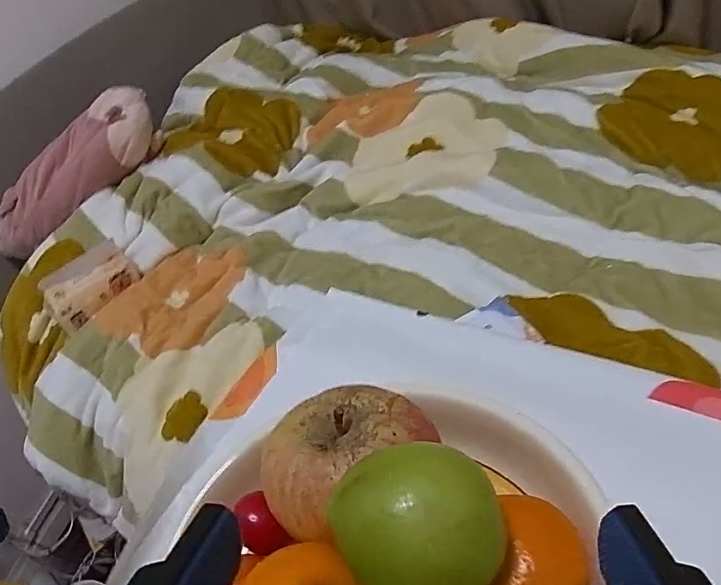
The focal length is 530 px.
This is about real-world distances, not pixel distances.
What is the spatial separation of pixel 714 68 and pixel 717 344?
2.189 feet

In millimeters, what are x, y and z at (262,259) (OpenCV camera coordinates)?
(-143, -51, 765)

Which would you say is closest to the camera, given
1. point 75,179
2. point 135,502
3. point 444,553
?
point 444,553

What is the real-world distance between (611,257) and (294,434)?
0.479 m

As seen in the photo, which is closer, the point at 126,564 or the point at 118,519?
the point at 126,564

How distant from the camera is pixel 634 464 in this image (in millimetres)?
202

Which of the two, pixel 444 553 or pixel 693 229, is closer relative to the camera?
pixel 444 553

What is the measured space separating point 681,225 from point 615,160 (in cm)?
16.2

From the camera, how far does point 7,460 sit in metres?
1.076

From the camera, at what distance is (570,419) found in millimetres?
231

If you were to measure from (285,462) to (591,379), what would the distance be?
16.2 cm

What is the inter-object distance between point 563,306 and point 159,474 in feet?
1.626

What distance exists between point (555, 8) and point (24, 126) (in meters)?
1.155

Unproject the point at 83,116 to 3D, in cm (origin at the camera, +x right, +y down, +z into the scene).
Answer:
(-54.8, -36.3, 89.9)

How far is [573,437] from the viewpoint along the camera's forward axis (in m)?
0.223

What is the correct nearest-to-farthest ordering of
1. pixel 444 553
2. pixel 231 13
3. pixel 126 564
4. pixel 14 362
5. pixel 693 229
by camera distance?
pixel 444 553, pixel 126 564, pixel 693 229, pixel 14 362, pixel 231 13

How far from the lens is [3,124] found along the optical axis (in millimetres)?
891

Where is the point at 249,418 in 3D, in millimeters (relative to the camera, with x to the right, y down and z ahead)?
(-66, 72, 296)

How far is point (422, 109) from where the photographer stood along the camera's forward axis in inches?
33.82

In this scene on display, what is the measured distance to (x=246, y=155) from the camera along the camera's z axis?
0.935 metres

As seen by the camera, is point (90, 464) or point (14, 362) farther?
point (14, 362)

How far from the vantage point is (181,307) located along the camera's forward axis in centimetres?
74.3

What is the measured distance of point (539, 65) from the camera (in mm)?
909
